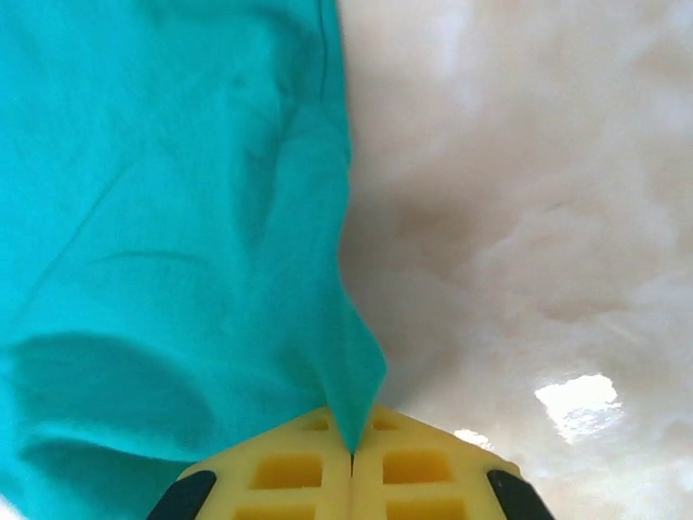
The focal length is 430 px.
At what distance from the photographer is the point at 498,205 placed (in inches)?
4.47

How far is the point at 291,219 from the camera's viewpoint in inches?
4.81

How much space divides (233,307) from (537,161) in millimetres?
93

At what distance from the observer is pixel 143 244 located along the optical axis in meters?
0.131

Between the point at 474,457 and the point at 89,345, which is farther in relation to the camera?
the point at 89,345

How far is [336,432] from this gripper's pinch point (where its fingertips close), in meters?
0.017

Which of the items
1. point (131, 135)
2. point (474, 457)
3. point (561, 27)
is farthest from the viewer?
point (131, 135)

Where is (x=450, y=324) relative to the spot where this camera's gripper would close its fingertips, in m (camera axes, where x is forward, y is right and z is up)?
(0.025, 0.028, 0.019)

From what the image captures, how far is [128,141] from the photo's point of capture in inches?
5.12

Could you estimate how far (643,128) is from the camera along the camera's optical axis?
10.5 cm

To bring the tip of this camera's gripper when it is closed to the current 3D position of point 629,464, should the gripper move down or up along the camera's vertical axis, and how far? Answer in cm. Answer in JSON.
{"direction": "down", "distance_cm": 1.7}

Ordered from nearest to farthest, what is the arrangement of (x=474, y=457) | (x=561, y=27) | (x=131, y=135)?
(x=474, y=457)
(x=561, y=27)
(x=131, y=135)

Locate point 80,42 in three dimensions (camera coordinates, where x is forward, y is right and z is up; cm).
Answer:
(13.0, -8.2, 6.8)

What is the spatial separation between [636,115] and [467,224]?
0.160 ft

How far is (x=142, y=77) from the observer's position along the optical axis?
0.415ft

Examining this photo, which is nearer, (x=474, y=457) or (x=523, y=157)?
(x=474, y=457)

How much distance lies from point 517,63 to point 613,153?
0.034 m

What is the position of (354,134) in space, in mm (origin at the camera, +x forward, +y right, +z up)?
(120, 2, 37)

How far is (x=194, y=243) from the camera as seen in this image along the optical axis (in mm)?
128

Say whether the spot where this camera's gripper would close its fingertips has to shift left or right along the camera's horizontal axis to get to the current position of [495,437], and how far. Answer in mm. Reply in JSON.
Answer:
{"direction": "right", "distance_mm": 41}

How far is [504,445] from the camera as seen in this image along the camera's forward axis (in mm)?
117

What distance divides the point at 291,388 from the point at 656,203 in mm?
109

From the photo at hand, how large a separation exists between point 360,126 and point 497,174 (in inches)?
1.57

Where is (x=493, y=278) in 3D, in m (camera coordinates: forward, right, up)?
(0.115, 0.040, -0.004)

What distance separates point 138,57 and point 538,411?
15.4 centimetres

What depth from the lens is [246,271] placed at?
124 millimetres

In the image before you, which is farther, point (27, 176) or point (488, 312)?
point (27, 176)
